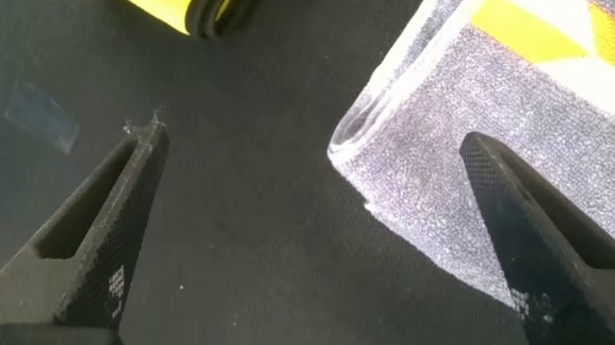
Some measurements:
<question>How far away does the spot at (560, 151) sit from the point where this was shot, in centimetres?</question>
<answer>It's about 18.6 centimetres away.</answer>
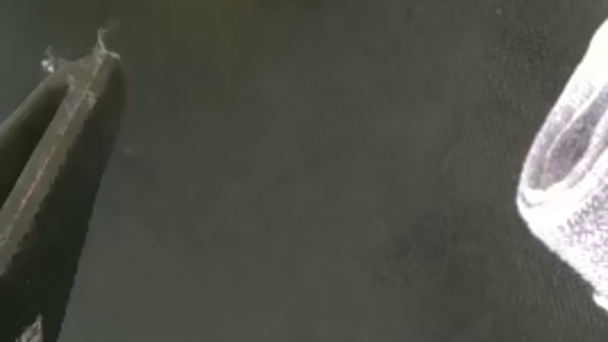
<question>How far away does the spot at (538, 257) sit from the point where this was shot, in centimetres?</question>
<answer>It's about 22.6 centimetres away.</answer>
